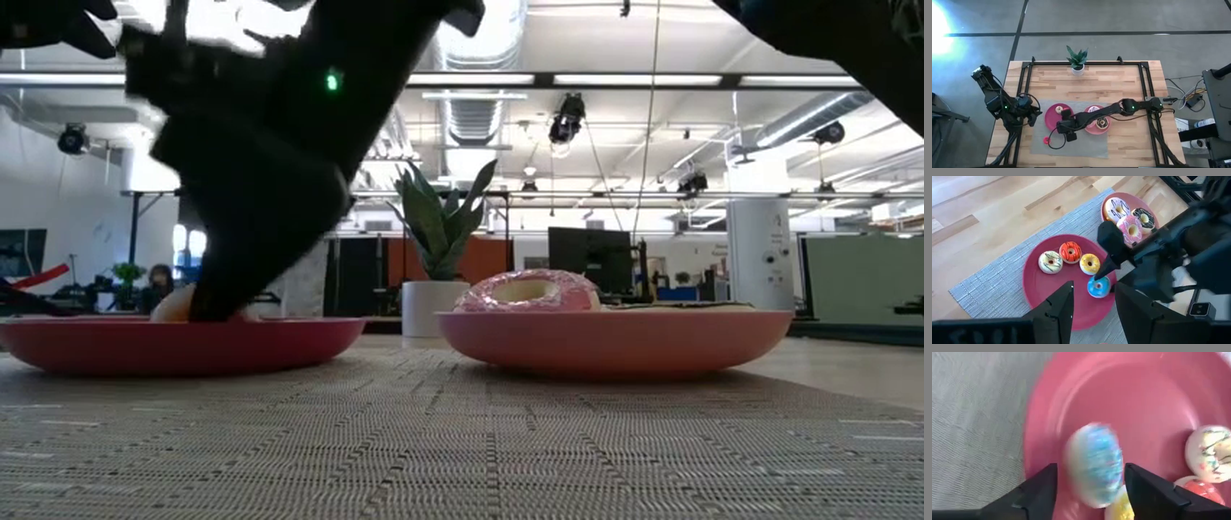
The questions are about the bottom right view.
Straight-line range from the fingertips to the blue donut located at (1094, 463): 0.4 inches.
